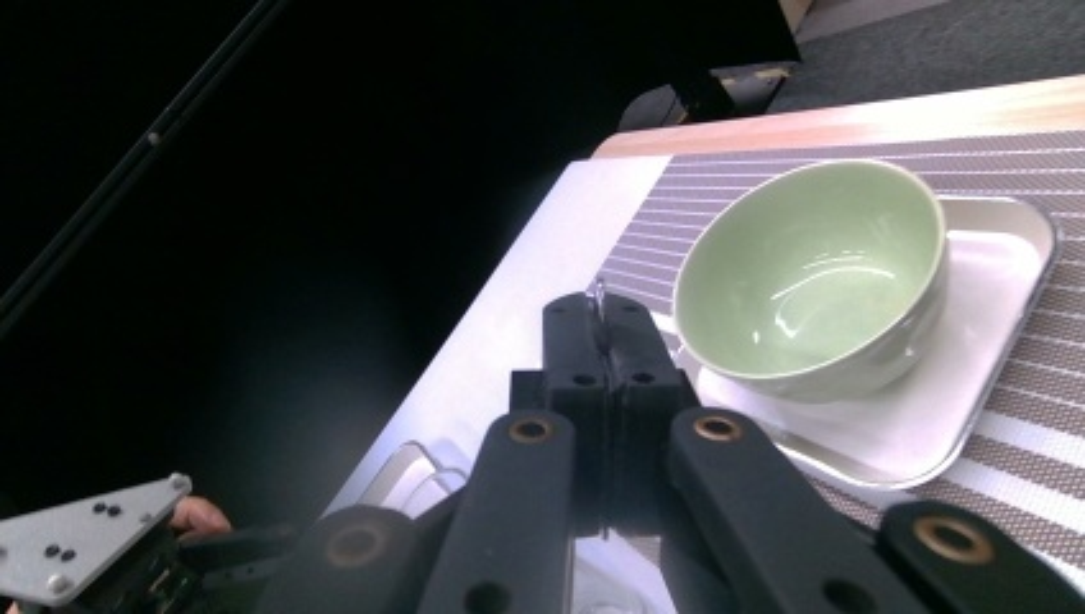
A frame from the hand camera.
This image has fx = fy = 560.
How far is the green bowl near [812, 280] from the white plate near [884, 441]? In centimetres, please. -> Roughly 9 cm in a straight line.
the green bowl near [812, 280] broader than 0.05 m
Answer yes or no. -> Yes
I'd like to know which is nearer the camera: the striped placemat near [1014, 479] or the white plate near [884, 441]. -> The striped placemat, it seems.
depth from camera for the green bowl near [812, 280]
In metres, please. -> The camera is 0.30 m from the green bowl near [812, 280].
